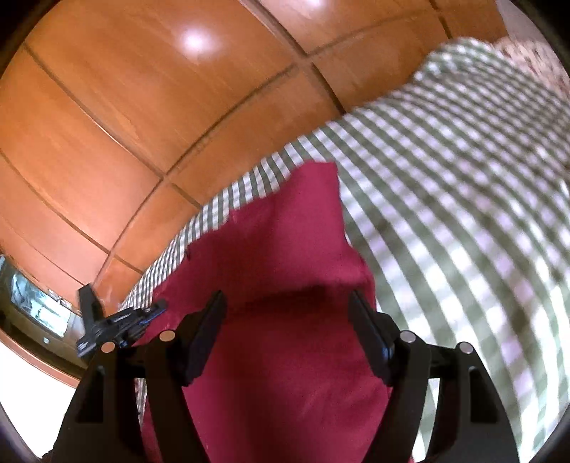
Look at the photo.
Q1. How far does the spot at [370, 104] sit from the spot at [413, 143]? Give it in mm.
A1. 138

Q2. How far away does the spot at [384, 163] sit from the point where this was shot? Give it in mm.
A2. 254

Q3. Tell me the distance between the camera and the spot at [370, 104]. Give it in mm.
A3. 319

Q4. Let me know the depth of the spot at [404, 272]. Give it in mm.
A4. 167

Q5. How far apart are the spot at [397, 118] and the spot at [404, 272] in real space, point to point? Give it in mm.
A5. 254

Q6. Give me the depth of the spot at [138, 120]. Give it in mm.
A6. 322

